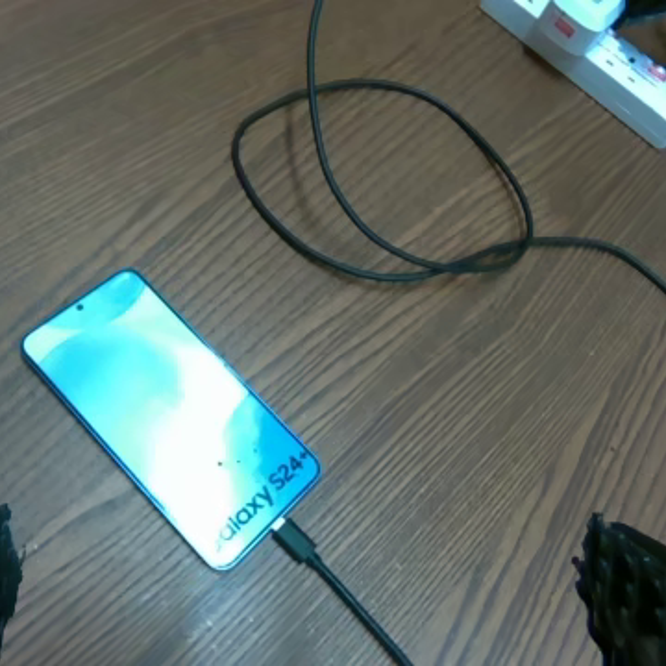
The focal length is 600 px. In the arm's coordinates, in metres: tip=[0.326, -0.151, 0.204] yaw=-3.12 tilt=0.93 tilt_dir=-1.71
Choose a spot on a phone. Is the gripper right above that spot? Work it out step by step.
Phone: at (165, 406)
Going straight down, the gripper lands at: (207, 602)
Error right in the image ≈ -0.029 m
Error up in the image ≈ 0.093 m
Image right, in the arm's axes = (cos(yaw), sin(yaw)) = (cos(-3.12), sin(-3.12)) = (-1.000, -0.022)
Image up, in the arm's axes = (-sin(yaw), cos(yaw)) = (0.022, -1.000)
Move = error right × image right + error up × image up = -0.029 × (-1.000, -0.022) + 0.093 × (0.022, -1.000) = (0.031, -0.092) m
Goal = tip + move = (0.326, -0.151) + (0.031, -0.092) = (0.357, -0.243) m
Length of the move = √(0.031² + (-0.092)²) = 0.097 m
Lined up (within 0.02 m)? 0.097 ≥ 0.02, so no
